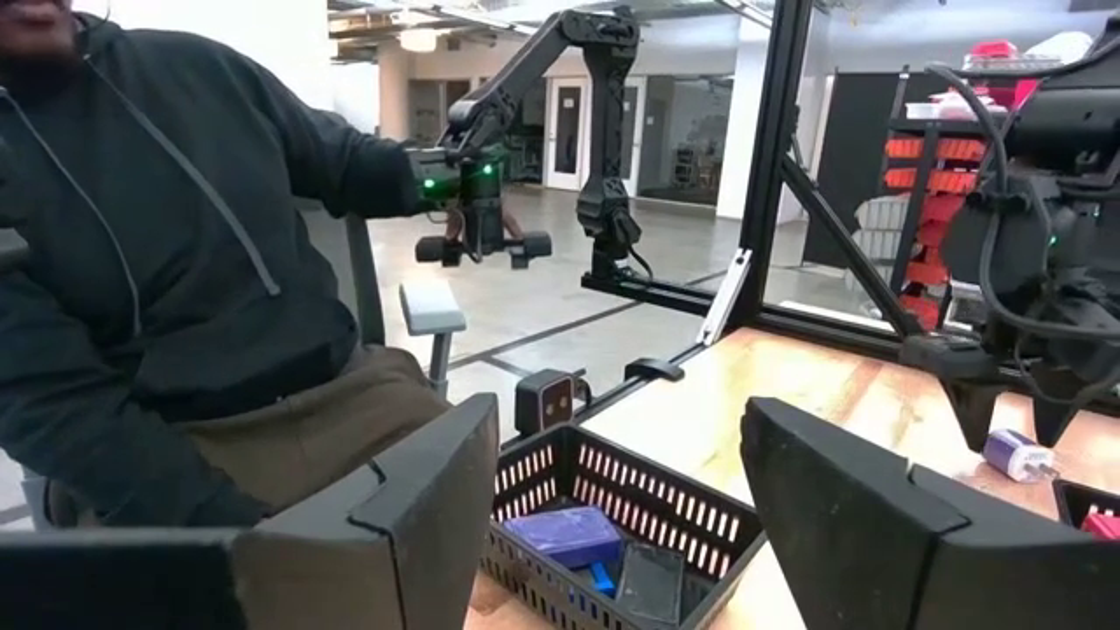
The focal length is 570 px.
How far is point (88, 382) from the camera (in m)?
0.386
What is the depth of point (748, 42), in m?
4.348
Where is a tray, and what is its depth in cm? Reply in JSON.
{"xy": [566, 469], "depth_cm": 38.7}
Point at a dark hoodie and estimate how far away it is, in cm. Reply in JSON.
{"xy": [177, 321], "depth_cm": 44.2}
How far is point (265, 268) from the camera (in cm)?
48.1
